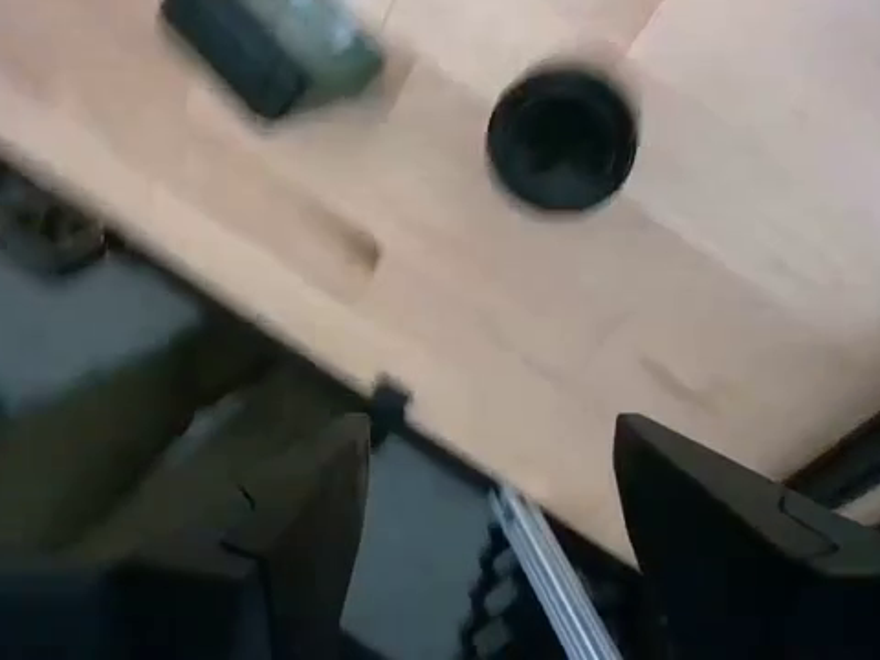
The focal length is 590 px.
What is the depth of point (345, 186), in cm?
31.1
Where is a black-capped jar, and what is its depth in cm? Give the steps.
Location: (560, 136)
Edges: (486, 138), (637, 138)
Size in pixels = 637 - 486 = 151 px
Actual size ~ 4.2 cm
Distance from the camera = focal length * actual size / size in pixels = 590 * 4.2 / 151 = 16.4 cm
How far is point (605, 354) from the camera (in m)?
0.316
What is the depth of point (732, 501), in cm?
7.0
